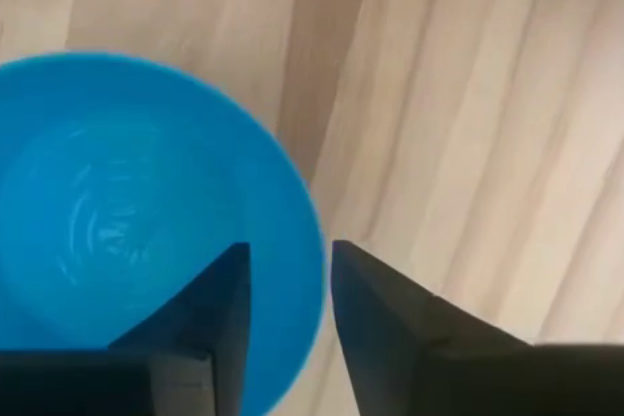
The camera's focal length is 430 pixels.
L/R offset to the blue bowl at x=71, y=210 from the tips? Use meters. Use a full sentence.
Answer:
The lateral move that lines the hand up with the blue bowl at x=71, y=210 is 0.073m left.
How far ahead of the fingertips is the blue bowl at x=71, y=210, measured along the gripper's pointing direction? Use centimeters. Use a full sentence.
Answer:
To be level with the blue bowl at x=71, y=210, the gripper must still advance 3.9cm.
